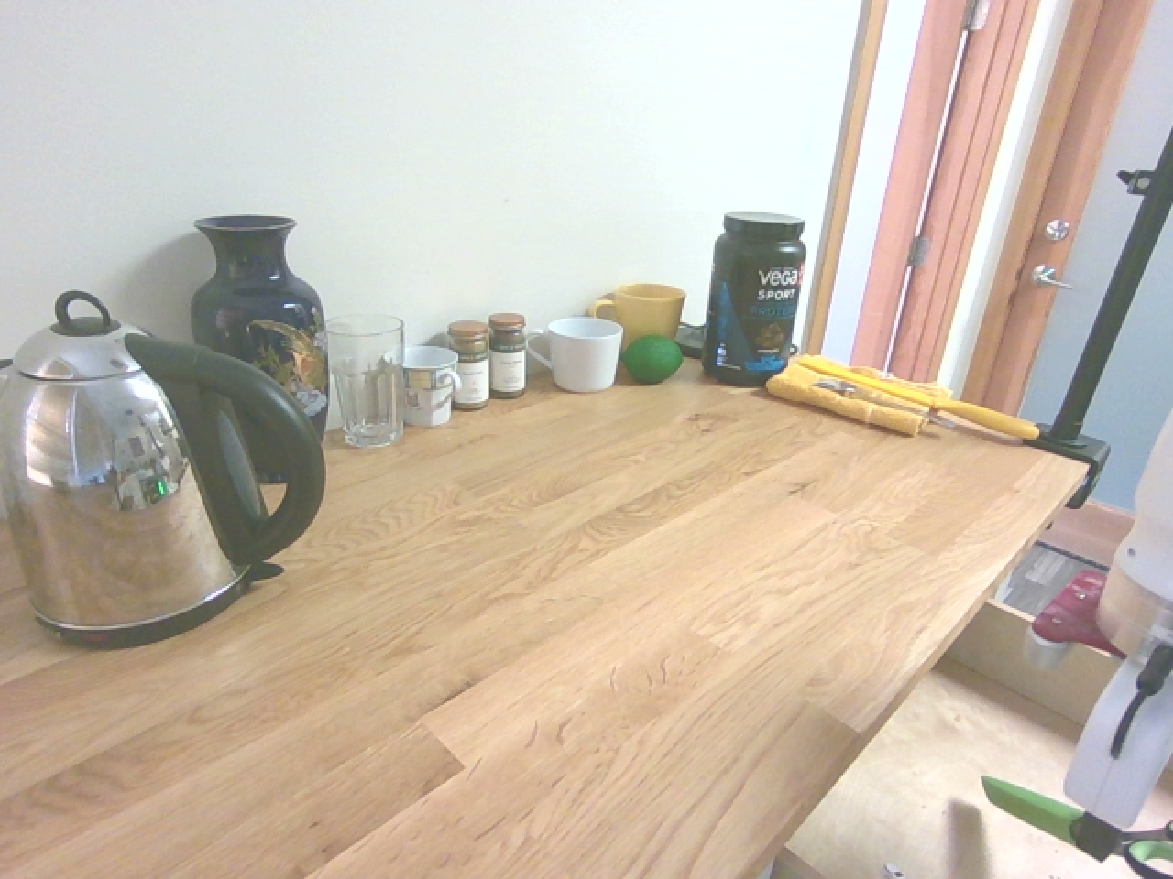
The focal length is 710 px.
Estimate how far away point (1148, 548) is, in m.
0.417
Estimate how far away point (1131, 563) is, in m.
0.428
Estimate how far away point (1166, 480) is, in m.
0.400
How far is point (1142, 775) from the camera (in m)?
0.388
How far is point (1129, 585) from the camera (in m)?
0.428
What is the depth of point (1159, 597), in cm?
40.9
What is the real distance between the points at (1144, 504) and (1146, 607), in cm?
6.0
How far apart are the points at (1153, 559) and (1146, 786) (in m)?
0.125
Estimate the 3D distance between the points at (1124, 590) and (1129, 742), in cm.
9.0
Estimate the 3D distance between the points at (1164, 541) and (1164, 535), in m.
0.003
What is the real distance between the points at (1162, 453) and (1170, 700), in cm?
14.1
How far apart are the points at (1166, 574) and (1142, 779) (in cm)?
11.4
